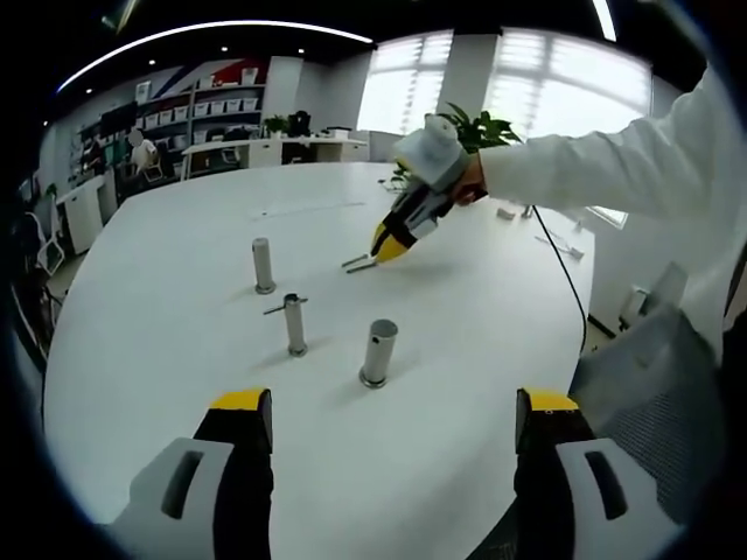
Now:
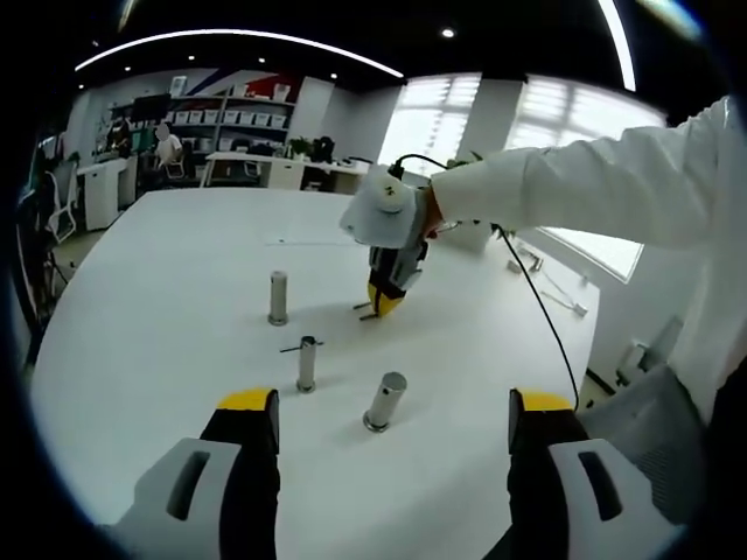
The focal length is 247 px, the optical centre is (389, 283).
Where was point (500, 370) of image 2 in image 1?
[501, 318]
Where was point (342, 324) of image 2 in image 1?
[331, 284]
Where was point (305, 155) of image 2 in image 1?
[281, 132]
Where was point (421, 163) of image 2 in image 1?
[402, 124]
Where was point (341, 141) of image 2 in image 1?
[317, 113]
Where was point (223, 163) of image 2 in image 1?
[200, 155]
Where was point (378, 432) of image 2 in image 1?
[376, 388]
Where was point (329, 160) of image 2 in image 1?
[307, 133]
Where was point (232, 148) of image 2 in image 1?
[208, 139]
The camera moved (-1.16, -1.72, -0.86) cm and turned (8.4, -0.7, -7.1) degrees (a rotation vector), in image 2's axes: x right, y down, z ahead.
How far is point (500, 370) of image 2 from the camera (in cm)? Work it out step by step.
Same point in image 1: (501, 318)
Lens distortion: too large to triangulate
Depth: about 31.9 cm
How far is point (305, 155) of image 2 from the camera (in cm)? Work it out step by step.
Same point in image 1: (281, 132)
Lens distortion: too large to triangulate
Depth: about 294.9 cm
